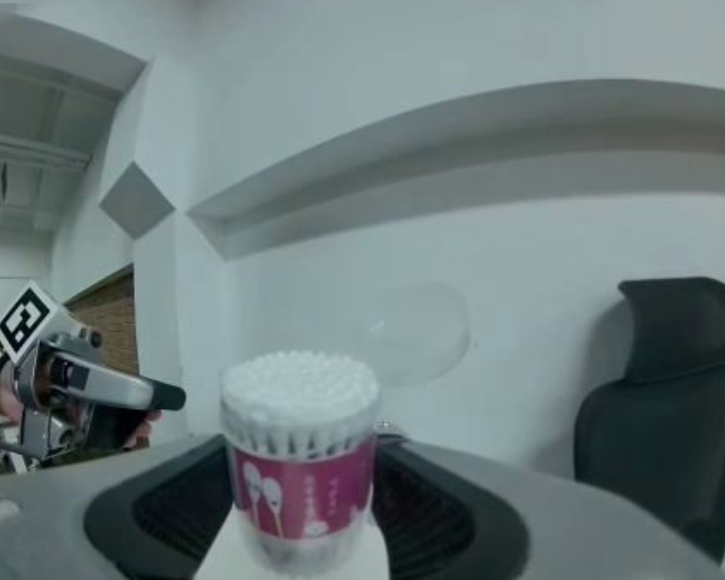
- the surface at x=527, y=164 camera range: 19.8 in
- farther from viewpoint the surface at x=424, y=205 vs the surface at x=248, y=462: the surface at x=424, y=205
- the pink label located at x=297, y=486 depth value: 2.7 in
